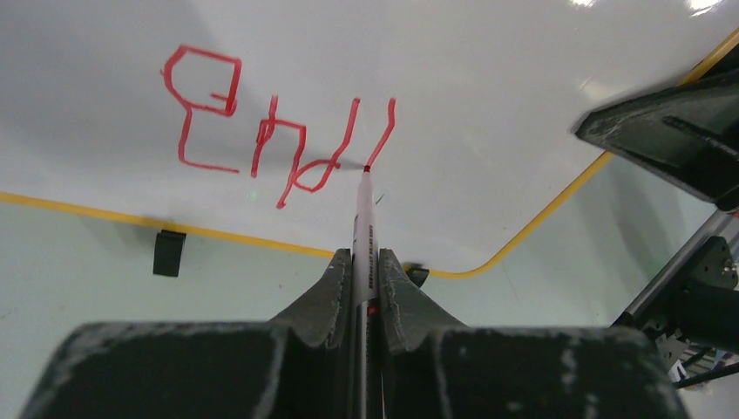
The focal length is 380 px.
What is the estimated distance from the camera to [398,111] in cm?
16.2

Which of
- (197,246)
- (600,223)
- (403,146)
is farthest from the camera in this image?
(600,223)

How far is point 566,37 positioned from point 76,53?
0.178 meters

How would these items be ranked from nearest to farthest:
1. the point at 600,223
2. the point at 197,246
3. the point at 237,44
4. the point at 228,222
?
the point at 237,44 < the point at 228,222 < the point at 197,246 < the point at 600,223

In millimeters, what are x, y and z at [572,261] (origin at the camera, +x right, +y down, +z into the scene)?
(189, 48, 351)

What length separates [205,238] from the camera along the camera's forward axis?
9.03 inches

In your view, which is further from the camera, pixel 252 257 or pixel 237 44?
pixel 252 257

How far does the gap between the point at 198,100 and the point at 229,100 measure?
12mm

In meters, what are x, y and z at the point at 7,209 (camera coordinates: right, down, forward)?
(-0.189, 0.000, 0.193)

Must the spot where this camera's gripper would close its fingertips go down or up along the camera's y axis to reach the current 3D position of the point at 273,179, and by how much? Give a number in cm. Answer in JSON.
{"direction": "up", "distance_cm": 3.4}

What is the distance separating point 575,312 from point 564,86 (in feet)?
0.877

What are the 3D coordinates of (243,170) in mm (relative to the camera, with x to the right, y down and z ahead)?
(-61, -19, 177)

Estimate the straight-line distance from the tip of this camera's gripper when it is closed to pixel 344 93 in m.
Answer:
0.067

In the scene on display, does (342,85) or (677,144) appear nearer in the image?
(342,85)

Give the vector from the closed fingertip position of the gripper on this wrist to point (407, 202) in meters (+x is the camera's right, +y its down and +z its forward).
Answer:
(0.021, -0.023, 0.057)

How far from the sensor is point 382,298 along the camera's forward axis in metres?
0.094

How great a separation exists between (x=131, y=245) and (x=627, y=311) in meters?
0.442

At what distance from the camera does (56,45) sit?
0.123 meters

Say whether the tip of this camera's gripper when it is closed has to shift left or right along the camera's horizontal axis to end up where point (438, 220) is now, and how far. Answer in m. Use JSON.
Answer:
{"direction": "right", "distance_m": 0.041}

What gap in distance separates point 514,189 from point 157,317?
22.1cm

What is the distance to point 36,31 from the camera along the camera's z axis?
12.0cm

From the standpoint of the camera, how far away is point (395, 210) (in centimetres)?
21.0

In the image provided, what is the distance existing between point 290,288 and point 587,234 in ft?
0.934

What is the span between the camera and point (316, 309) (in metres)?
0.085

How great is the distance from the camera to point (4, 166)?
0.156m

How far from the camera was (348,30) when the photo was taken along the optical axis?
133 mm

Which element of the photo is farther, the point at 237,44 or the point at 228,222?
the point at 228,222
